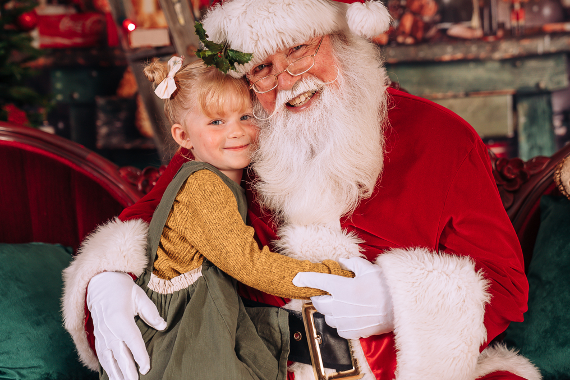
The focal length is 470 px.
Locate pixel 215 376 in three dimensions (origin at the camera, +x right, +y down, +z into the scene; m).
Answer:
(-0.20, 0.52, 1.32)

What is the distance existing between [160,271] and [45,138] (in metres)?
1.31

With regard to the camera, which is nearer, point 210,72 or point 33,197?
point 210,72

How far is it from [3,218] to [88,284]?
3.63ft

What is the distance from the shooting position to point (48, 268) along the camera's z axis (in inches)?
83.9

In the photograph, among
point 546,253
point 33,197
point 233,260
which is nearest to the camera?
point 233,260

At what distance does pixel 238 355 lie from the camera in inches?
56.6

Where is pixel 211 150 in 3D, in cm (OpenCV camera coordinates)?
(-26, -14, 166)

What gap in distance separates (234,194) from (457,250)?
0.75 metres

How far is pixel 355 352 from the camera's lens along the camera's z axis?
1481 millimetres

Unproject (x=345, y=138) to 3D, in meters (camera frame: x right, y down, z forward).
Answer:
(0.21, -0.18, 1.61)

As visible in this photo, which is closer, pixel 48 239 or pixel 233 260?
pixel 233 260

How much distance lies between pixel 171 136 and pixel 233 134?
49 centimetres

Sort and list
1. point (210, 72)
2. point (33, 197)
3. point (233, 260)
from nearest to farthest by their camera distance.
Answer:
point (233, 260), point (210, 72), point (33, 197)

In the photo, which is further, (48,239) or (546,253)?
(48,239)

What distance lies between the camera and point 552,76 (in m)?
3.36

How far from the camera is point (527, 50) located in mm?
3365

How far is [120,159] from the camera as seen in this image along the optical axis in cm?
404

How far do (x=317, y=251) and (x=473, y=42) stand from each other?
2609 millimetres

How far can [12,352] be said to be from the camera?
1795 millimetres

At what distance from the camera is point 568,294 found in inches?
73.5

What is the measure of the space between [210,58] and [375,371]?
3.82 feet

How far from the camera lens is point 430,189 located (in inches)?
60.5
